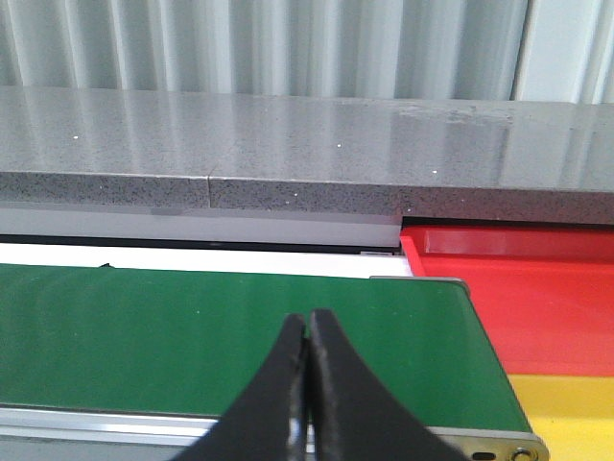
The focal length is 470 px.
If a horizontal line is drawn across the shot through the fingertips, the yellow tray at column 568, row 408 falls below it.
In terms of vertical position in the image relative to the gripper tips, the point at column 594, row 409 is further down.
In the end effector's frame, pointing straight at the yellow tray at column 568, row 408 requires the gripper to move down.
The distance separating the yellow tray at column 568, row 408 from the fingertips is 305 mm.
